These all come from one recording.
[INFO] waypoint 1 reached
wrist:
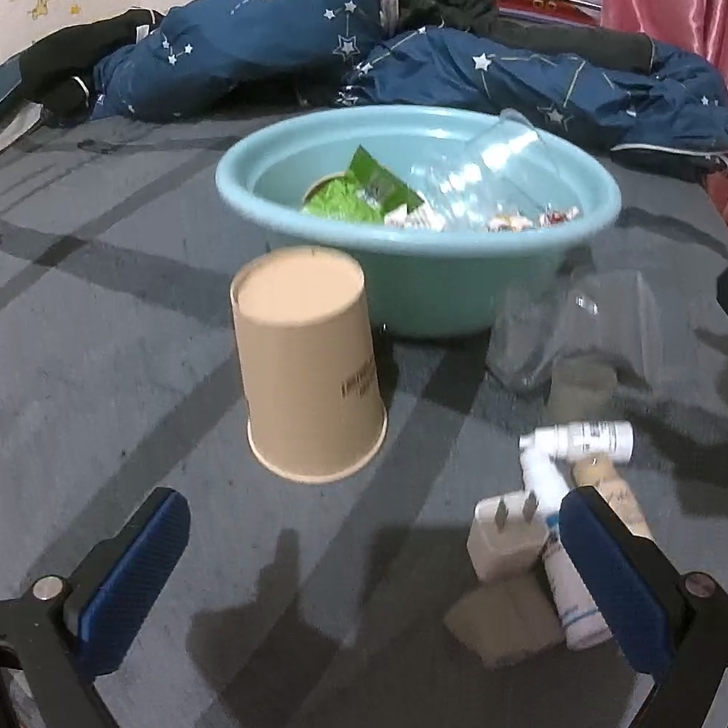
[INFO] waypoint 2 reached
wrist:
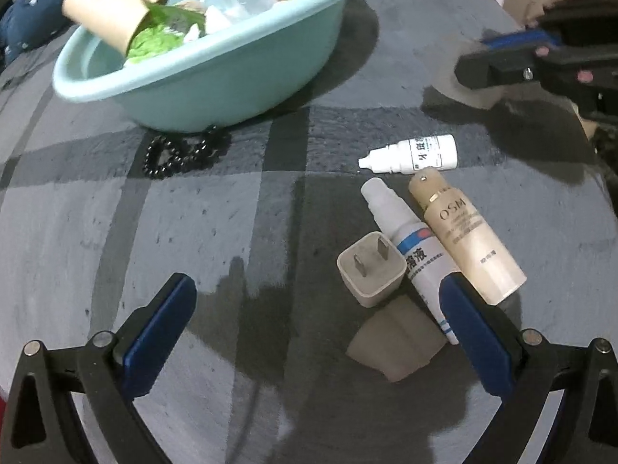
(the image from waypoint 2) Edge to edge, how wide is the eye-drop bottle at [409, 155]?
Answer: 2.0cm
